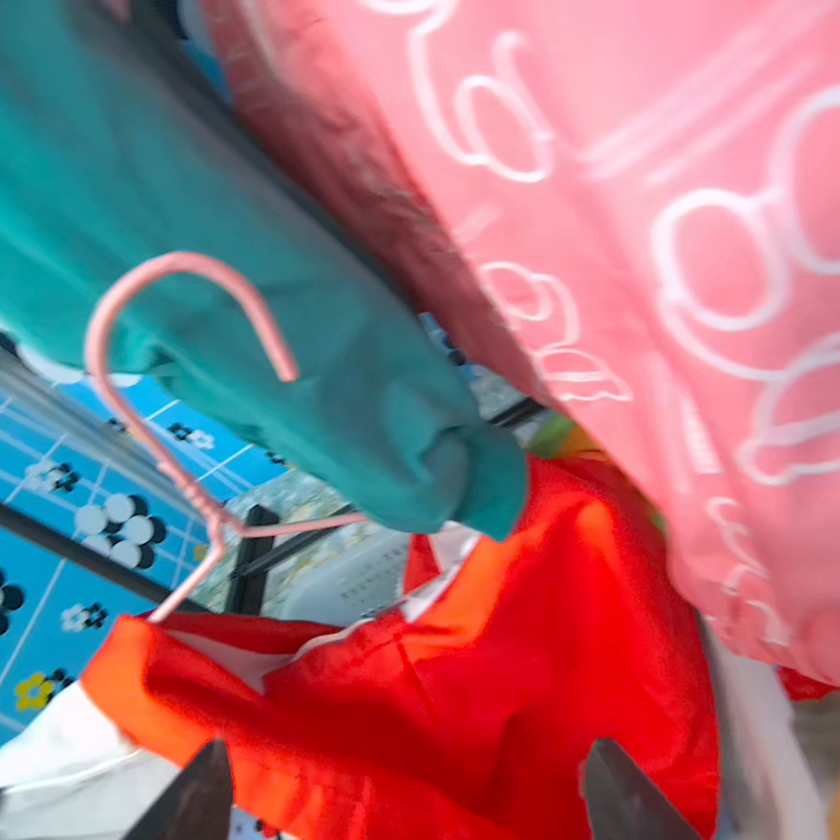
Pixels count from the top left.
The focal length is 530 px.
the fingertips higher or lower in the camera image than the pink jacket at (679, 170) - Lower.
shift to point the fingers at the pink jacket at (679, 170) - Right: 1.8 inches and up: 3.5 inches.
